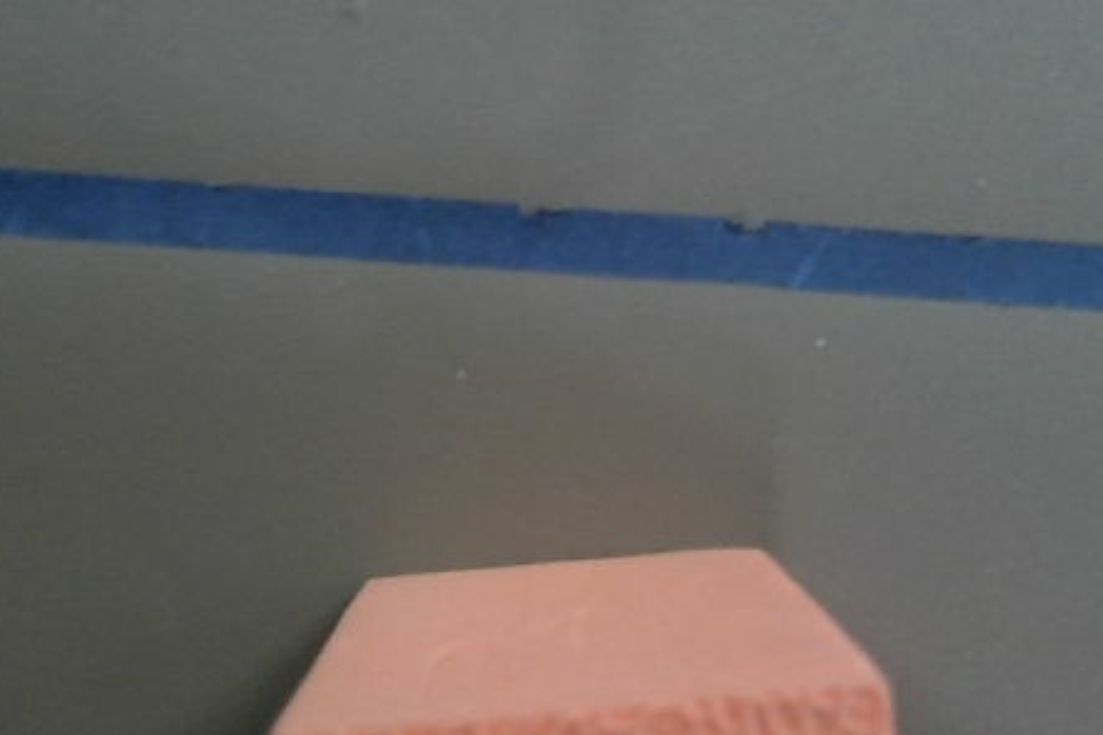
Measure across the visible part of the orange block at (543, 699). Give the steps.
Physical span ≈ 6.1 cm
Edges: (292, 699), (889, 699)
Span in the image = 889 − 292 = 597 px
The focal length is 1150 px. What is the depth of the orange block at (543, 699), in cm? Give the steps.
Depth = focal length × physical span / span in the image = 1150 × 6.1 / 597 = 11.8 cm
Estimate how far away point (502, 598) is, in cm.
15.4
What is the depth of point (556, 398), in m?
0.170
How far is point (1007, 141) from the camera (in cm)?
17.2
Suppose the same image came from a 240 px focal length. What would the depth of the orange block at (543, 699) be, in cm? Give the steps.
Depth = focal length × physical span / span in the image = 240 × 6.1 / 597 = 2.5 cm
